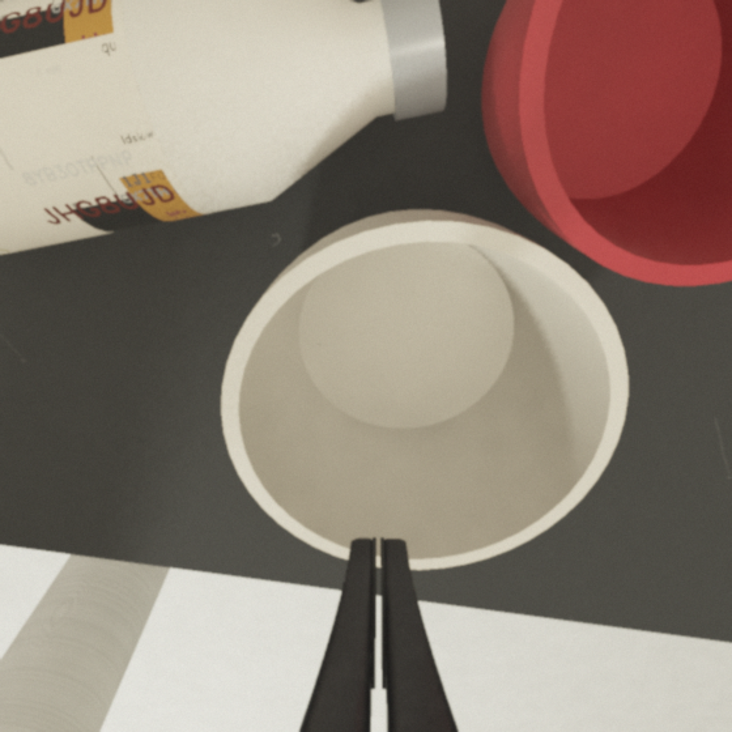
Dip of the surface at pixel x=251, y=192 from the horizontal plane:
60°
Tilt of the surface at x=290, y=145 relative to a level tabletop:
47°
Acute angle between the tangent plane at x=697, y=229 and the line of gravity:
3°
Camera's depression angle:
64°
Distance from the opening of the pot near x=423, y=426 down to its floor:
0.06 m
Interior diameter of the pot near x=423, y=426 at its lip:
0.10 m
